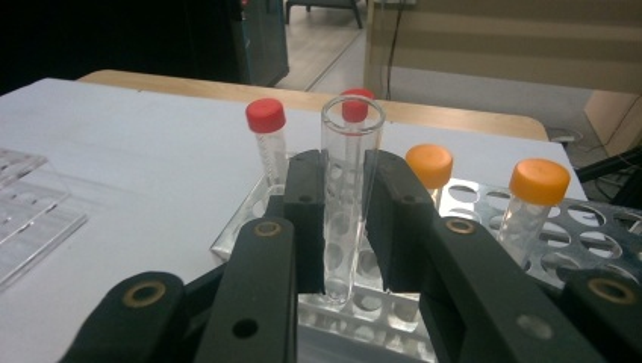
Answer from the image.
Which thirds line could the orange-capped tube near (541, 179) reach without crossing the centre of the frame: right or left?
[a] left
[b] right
[b]
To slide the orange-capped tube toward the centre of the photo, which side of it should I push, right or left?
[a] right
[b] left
[a]
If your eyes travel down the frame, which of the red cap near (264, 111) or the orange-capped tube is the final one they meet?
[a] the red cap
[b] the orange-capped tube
[b]
